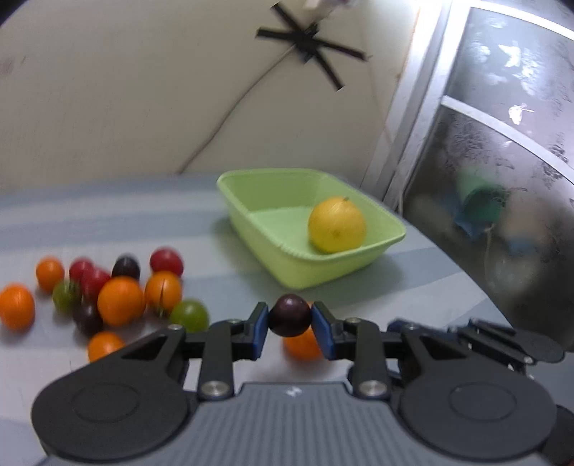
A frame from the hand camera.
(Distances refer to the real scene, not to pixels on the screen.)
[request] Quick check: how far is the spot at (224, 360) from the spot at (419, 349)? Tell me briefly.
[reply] roughly 6.1 cm
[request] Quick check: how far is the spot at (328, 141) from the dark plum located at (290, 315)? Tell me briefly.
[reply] roughly 44.6 cm
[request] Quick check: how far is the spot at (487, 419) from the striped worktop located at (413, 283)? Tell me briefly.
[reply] roughly 27.0 cm
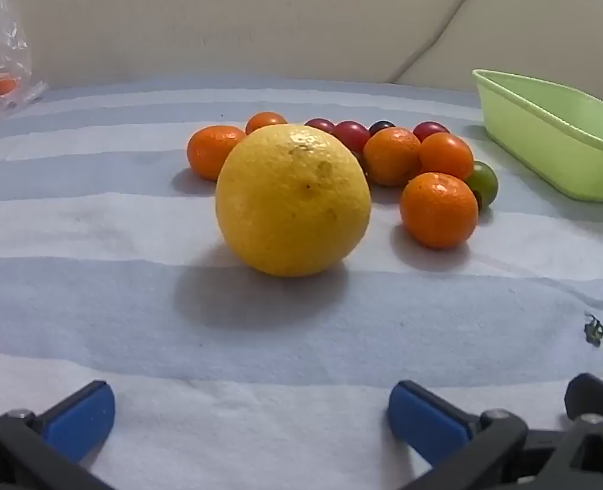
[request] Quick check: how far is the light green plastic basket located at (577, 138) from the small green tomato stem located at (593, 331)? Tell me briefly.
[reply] roughly 13.5 cm
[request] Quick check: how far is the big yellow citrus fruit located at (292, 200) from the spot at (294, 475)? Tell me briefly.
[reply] roughly 9.6 cm
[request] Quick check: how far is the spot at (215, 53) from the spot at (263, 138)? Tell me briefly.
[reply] roughly 36.5 cm
